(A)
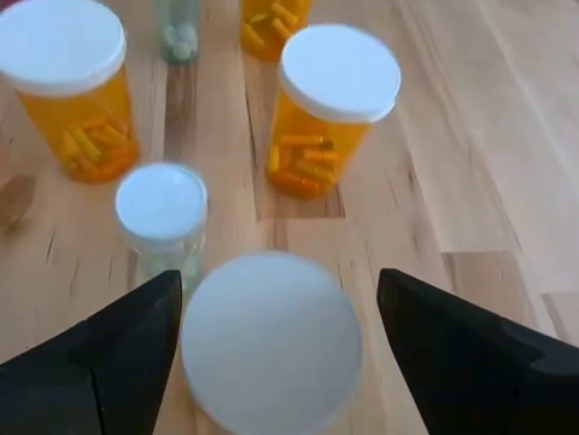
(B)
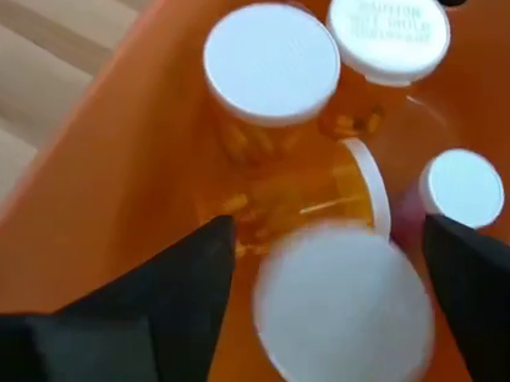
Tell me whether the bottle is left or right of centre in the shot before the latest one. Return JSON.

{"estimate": "left"}

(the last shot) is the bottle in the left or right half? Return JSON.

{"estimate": "right"}

